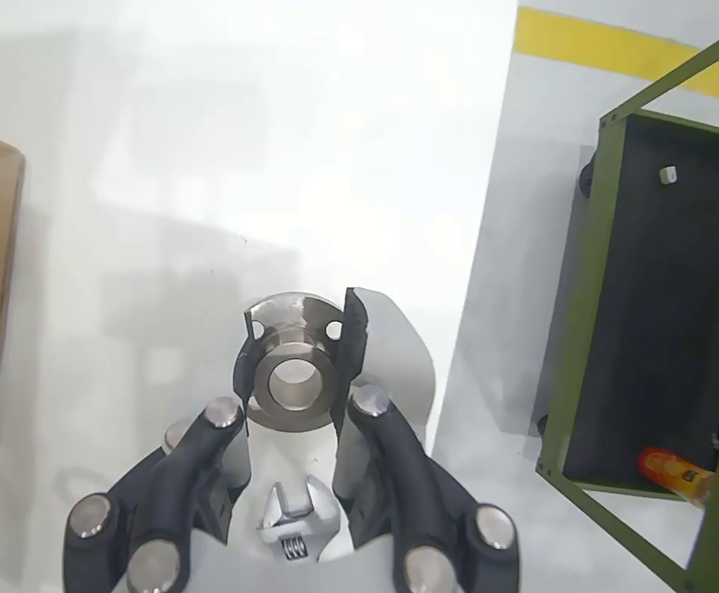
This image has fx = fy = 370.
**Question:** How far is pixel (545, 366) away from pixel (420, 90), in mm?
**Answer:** 758mm.

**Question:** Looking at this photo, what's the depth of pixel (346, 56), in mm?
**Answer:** 178mm.

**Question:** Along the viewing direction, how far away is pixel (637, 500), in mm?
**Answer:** 814mm.

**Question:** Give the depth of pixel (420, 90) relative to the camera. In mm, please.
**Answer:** 180mm.

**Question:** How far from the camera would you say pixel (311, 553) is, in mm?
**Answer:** 168mm.

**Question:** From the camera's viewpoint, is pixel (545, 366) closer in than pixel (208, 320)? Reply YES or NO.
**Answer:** NO.

